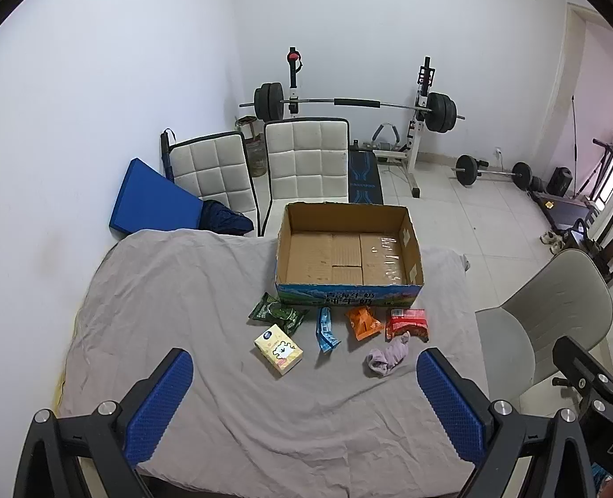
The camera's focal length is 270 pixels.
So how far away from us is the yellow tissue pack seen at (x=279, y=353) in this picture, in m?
0.535
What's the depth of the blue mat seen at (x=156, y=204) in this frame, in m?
0.975
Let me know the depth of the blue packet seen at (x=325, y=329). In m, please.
0.590
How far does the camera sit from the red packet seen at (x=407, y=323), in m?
0.570
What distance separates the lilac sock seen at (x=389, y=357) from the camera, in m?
0.544
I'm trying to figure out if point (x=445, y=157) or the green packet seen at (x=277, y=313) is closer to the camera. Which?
green packet seen at (x=277, y=313)
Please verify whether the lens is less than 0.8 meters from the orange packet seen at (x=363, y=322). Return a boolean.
True
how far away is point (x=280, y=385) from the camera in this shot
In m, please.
0.515
